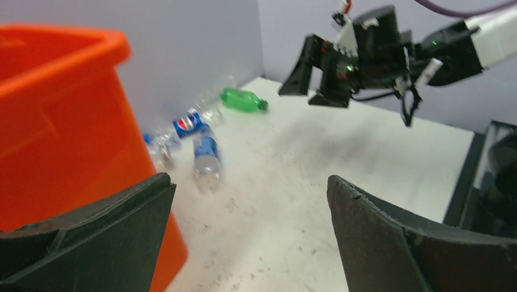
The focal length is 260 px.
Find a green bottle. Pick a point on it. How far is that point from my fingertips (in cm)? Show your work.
Where the fingertips would meet: at (247, 179), depth: about 14.9 cm
Green bottle: at (242, 100), depth: about 81.6 cm
Forward = object depth - fingertip depth = 81.6 - 14.9 = 66.7 cm
Right of the fingertips: about -3.8 cm
Down from the fingertips: about -16.7 cm
Total distance = sqrt(forward^2 + right^2 + down^2) = sqrt(66.7^2 + (-3.8)^2 + (-16.7)^2) = 68.9 cm
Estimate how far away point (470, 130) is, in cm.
70.2
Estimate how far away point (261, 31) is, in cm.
96.5
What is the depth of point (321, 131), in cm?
72.1
